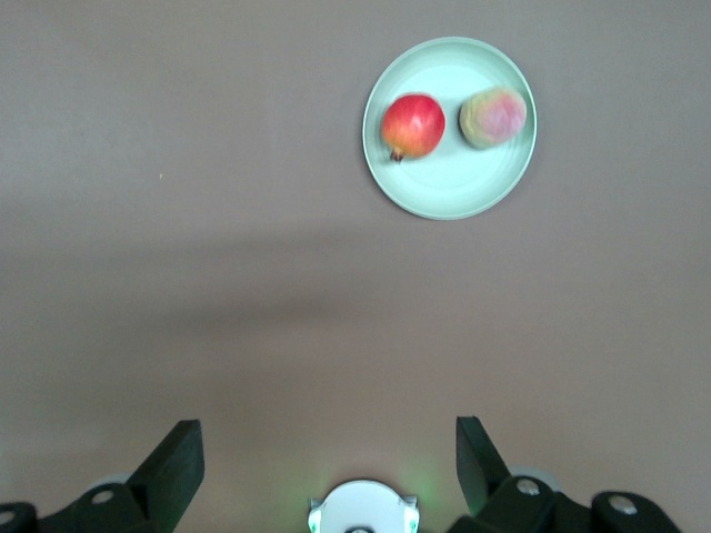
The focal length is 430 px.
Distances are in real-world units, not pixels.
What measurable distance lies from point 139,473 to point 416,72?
558 millimetres

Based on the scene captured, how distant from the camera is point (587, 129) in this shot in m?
0.57

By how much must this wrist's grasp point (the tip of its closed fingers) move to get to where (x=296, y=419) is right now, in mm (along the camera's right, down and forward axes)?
(-90, 184, 530)

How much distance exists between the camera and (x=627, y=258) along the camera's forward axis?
0.61m

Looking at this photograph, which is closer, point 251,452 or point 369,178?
point 369,178

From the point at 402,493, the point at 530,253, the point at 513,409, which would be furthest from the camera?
the point at 402,493

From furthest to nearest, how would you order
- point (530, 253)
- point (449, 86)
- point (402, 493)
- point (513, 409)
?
point (402, 493) → point (513, 409) → point (530, 253) → point (449, 86)

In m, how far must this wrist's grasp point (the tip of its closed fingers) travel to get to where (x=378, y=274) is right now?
0.47

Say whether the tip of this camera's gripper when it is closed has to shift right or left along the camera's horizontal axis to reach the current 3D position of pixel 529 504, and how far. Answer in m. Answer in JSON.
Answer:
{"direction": "right", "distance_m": 0.050}

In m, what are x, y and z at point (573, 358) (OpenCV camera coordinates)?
(0.330, 0.137, 0.654)

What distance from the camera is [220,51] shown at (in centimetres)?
56.3

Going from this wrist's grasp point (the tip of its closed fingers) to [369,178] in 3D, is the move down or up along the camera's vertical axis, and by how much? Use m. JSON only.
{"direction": "up", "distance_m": 0.185}

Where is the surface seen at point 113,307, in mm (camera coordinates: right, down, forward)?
(-374, 59, 654)

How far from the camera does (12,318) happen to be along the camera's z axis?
0.66 metres

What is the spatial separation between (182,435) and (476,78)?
562 mm

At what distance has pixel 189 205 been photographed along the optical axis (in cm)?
61.4

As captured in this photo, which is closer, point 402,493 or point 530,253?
point 530,253

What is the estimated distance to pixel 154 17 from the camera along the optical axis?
0.56 metres

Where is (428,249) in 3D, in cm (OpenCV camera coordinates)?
(10.1, -2.7, 62.0)

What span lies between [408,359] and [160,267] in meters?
0.40

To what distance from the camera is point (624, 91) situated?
0.56m

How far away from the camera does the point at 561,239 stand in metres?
0.61

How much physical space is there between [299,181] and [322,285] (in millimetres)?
155

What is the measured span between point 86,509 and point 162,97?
1.954 feet

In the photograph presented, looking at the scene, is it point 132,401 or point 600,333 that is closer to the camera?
point 600,333

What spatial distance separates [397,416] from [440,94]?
1.592 feet

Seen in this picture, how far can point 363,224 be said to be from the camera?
614 mm
